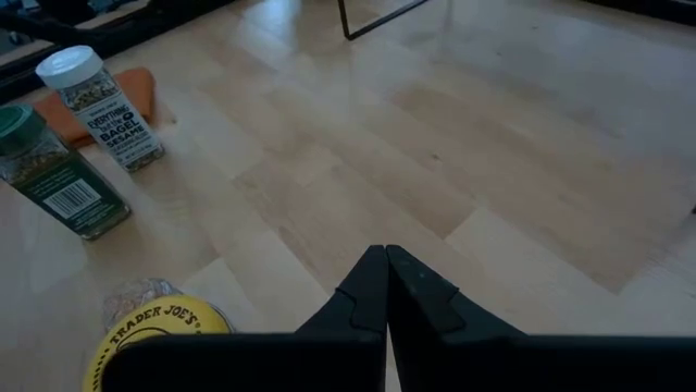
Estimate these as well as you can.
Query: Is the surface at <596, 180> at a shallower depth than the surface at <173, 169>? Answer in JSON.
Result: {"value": true}
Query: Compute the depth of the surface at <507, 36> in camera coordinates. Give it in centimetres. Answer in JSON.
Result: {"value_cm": 41.7}
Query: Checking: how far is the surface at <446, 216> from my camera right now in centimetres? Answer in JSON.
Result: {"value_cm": 27.5}
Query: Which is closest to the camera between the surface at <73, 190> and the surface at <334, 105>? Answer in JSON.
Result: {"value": "surface at <73, 190>"}
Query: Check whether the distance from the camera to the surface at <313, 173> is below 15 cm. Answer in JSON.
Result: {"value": false}
